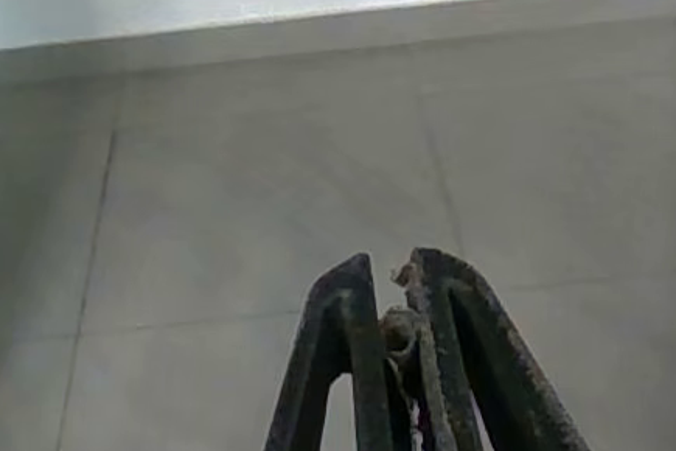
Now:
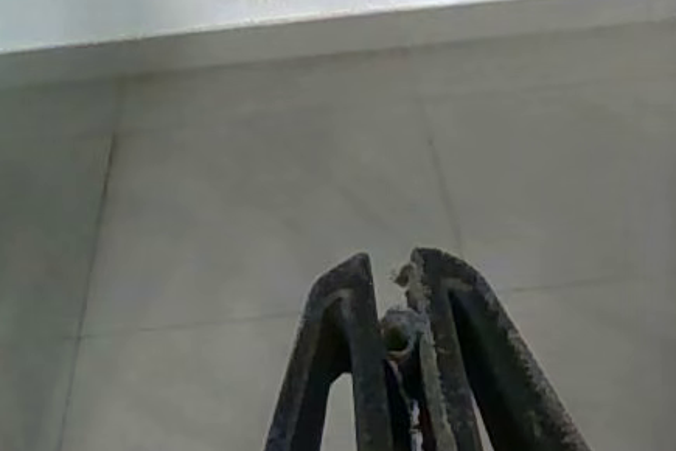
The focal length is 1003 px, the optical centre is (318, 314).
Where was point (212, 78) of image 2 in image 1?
[211, 75]
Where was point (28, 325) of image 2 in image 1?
[27, 323]
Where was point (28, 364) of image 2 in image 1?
[27, 362]
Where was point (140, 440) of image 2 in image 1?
[139, 439]
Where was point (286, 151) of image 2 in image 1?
[286, 149]
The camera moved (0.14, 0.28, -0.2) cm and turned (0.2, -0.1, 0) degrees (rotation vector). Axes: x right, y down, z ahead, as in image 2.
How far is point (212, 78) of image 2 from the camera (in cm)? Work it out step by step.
In image 1: (211, 75)
Lens distortion: small
Without the rotation = (211, 75) rotated by (-0.2, 0.1, 0) degrees = (213, 79)
Disparity in x = 213 − 212 = 1 px, too small to triangulate
Depth ≈ 180.4 cm
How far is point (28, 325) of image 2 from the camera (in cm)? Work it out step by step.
In image 1: (27, 323)
Lens distortion: small
Without the rotation = (27, 323) rotated by (-0.2, 0.1, 0) degrees = (29, 326)
Disparity in x = 29 − 28 = 1 px, too small to triangulate
Depth ≈ 139.3 cm
